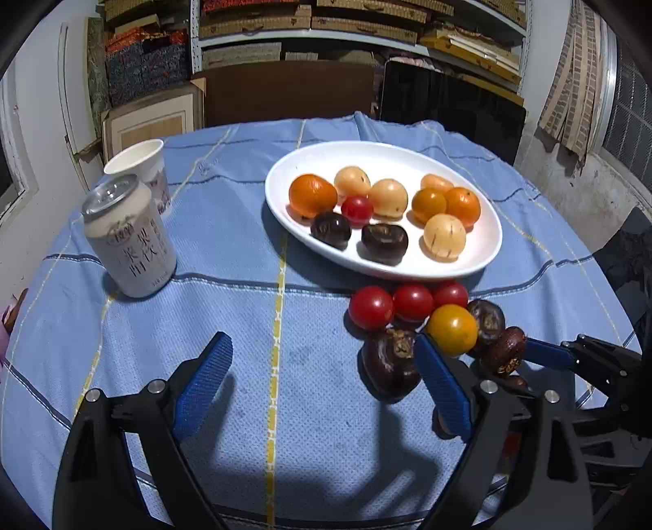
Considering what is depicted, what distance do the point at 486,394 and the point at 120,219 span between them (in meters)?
0.212

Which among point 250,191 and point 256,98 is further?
point 256,98

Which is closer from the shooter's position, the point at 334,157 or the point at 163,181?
the point at 163,181

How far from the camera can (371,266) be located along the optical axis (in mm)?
161

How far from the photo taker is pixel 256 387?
0.140 m

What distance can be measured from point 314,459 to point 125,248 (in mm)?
183

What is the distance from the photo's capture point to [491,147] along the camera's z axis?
1.118m

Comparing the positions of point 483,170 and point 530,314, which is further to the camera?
point 483,170

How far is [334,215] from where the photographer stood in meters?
0.198

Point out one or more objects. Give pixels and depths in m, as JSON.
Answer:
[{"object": "drink can", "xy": [130, 236], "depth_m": 0.134}, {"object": "paper cup", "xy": [138, 163], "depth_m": 0.174}, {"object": "chestnut", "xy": [388, 362], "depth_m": 0.134}, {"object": "white oval plate", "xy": [408, 273], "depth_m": 0.158}]

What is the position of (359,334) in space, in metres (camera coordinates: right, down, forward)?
(0.026, 0.045, 0.168)

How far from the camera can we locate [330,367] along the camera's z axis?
0.151m

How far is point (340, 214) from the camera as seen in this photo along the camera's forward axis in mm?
199

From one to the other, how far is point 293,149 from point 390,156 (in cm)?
16.2

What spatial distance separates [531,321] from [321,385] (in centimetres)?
20.8

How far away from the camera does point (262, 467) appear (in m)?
0.105

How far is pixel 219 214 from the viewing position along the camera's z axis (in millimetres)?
248

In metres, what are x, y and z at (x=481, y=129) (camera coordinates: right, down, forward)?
(0.905, -0.788, 1.045)
